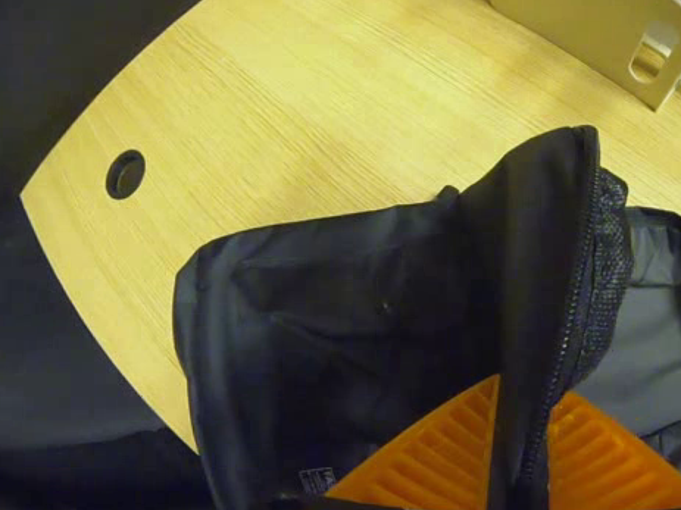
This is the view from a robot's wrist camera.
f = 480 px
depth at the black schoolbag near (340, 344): 34 centimetres
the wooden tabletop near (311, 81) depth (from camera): 45 centimetres
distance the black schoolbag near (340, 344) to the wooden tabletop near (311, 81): 29 centimetres
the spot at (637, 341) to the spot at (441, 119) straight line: 27 centimetres
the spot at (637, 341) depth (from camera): 28 centimetres
